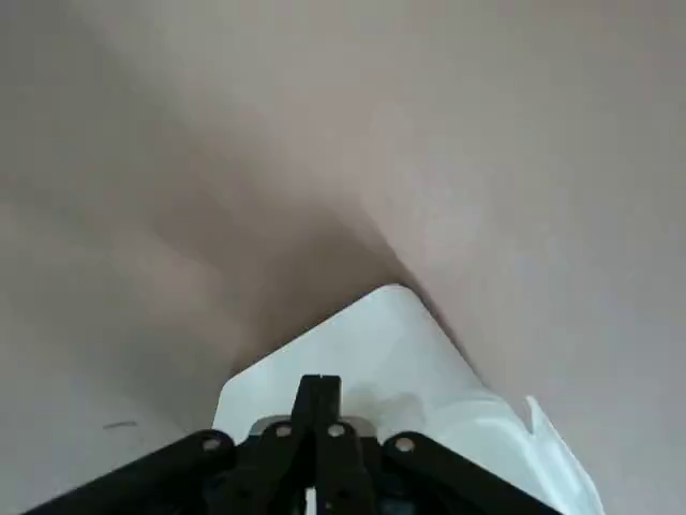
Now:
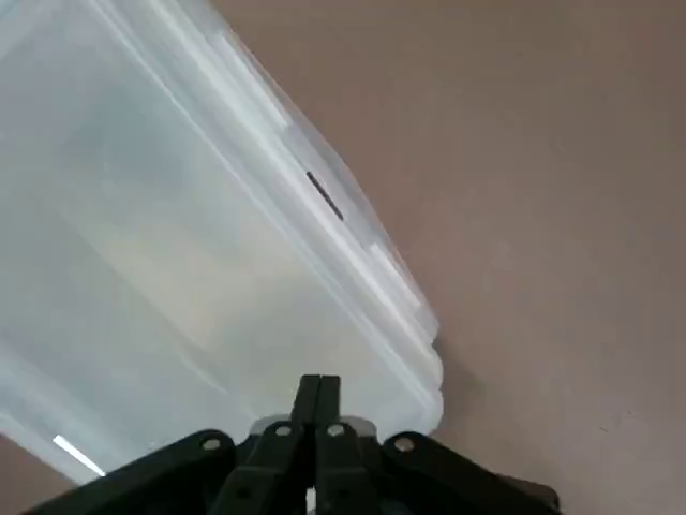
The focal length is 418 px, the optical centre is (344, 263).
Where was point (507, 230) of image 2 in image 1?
[633, 415]
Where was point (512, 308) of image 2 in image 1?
[621, 470]
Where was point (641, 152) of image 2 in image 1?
out of view
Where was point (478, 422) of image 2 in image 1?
out of view
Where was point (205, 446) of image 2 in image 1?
on the gripper
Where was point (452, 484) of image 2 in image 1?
on the gripper
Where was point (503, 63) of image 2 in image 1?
[667, 294]
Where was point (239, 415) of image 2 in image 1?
out of view
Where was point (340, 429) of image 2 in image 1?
on the gripper
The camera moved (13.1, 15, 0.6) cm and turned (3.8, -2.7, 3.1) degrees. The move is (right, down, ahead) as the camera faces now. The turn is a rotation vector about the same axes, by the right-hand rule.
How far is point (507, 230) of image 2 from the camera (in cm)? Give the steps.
In image 1: (633, 415)
Lens distortion: small
Corrected for the turn = (633, 415) rotated by (-3.8, 2.7, -3.1) degrees = (681, 436)
Disparity in y = 436 - 230 = 206 px
Pixels from centre = 436 - 263 = 173 px
Depth = (focal length * move down - pixels from centre * move ahead) / disparity = (418 * 15 - 173 * 0.6) / 206 = (6270 - 103.8) / 206 = 6166.2 / 206 = 29.9 cm
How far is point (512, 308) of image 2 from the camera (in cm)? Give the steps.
In image 1: (621, 470)
Lens distortion: small
Corrected for the turn = (621, 470) rotated by (-3.8, 2.7, -3.1) degrees = (674, 497)
Disparity in y = 497 - 308 = 189 px
Pixels from centre = 497 - 263 = 234 px
Depth = (focal length * move down - pixels from centre * move ahead) / disparity = (418 * 15 - 234 * 0.6) / 189 = (6270 - 140.4) / 189 = 6129.6 / 189 = 32.4 cm
